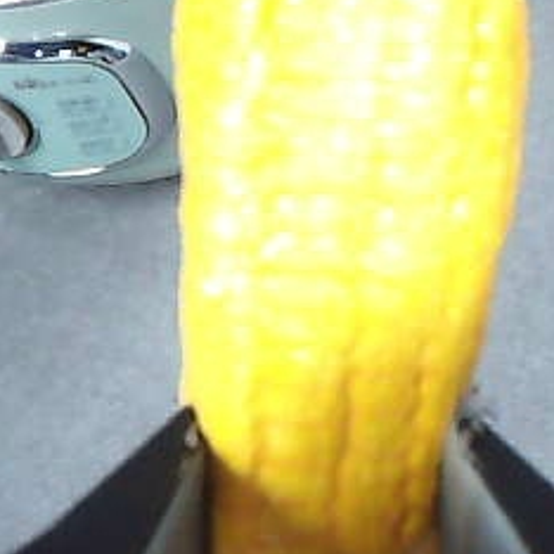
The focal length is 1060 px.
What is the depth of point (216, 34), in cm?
10.7
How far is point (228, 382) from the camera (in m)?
0.11
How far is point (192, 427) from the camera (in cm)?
12.1
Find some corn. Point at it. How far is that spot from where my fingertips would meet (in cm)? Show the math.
Where the fingertips would meet: pixel (335, 434), depth ≈ 13.4 cm
Corn: pixel (351, 17), depth ≈ 10.6 cm
Forward = object depth − fingertip depth = 10.6 − 13.4 = -2.8 cm
Right of the fingertips ≈ 0.2 cm
Down from the fingertips ≈ -4.7 cm
Total distance = √(forward² + right² + down²) = √((-2.8)² + 0.2² + (-4.7)²) = 5.5 cm
